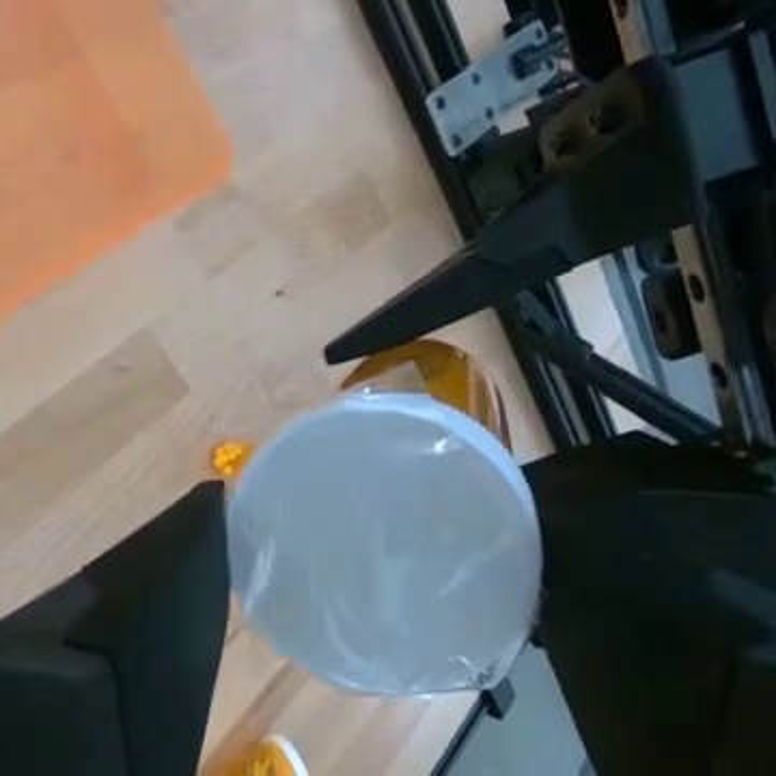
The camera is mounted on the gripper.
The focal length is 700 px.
Operator: gripper aperture needed for the white cap located at column 384, row 529? In mm, please. A rough figure will do. Tell me briefly.
Robot: Probably around 42 millimetres.
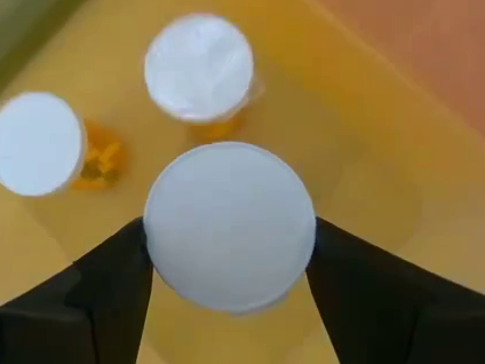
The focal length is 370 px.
Operator: gripper aperture needed for the cap located at column 230, row 213? In mm, please. A rough figure will do. Tell me briefly.
Robot: Probably around 44 millimetres.
